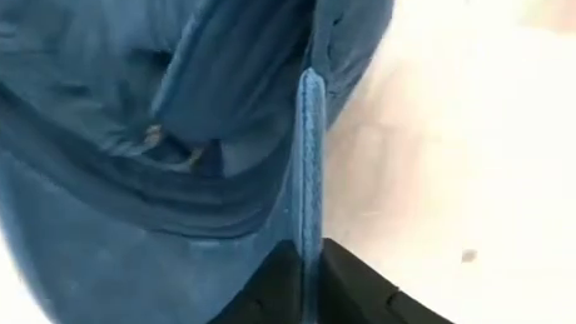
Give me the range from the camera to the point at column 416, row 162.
about 7.0in
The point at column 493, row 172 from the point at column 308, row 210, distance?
about 4.4in
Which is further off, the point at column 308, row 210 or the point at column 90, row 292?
the point at column 90, row 292
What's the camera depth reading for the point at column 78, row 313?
about 6.2in
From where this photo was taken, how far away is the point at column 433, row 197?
about 7.1in
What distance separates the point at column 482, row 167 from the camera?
about 6.9in
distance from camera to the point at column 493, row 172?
about 6.9in
